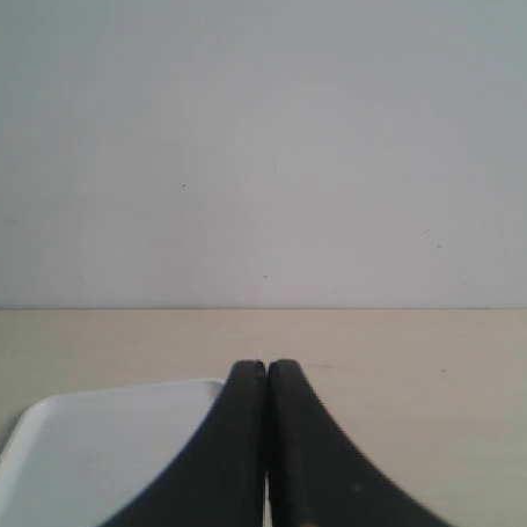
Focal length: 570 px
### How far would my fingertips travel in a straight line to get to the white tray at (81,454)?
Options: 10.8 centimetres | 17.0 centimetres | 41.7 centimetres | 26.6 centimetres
41.7 centimetres

